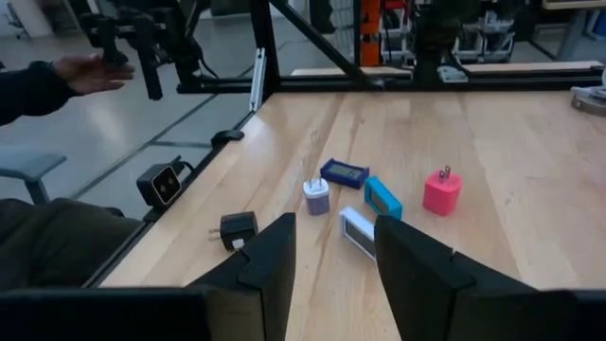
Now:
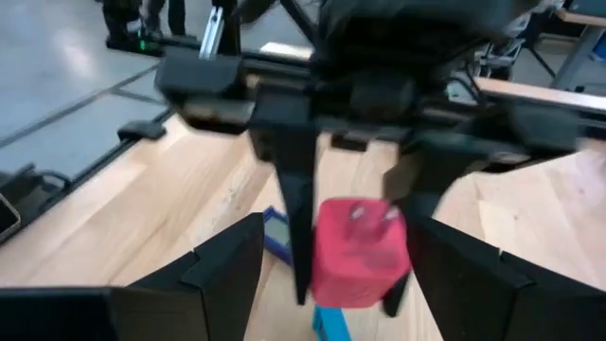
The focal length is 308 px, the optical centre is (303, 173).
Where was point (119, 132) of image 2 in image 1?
[212, 140]
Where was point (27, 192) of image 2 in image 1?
[179, 171]
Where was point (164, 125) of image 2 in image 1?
[241, 130]
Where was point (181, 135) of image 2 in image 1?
[256, 134]
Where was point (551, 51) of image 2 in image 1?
[549, 39]
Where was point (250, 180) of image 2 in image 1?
[311, 151]
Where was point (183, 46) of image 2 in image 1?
[232, 82]
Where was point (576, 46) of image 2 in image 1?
[567, 30]
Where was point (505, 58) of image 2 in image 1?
[500, 52]
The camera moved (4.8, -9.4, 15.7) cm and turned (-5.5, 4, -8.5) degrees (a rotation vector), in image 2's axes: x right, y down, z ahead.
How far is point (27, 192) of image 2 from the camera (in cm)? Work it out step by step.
Same point in image 1: (179, 171)
Lens distortion: small
Without the rotation = (179, 171) rotated by (5.5, -4, 8.5) degrees = (156, 120)
Shift in x = 156 - 27 = 129 px
Pixels from centre = 156 - 303 = -147 px
Depth = (focal length · move right - pixels from centre · move ahead) / shift = (308 · 4.8 - (-147) · 15.7) / 129 = (1478.4 - (-2307.9)) / 129 = 3786.3 / 129 = 29.4 cm
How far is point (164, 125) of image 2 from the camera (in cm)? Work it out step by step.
Same point in image 1: (241, 130)
Lens distortion: small
Without the rotation = (241, 130) rotated by (5.5, -4, 8.5) degrees = (226, 88)
Shift in x = 226 - 164 = 62 px
Pixels from centre = 226 - 303 = -77 px
Depth = (focal length · move right - pixels from centre · move ahead) / shift = (308 · 4.8 - (-77) · 15.7) / 62 = (1478.4 - (-1208.9)) / 62 = 2687.3 / 62 = 43.3 cm
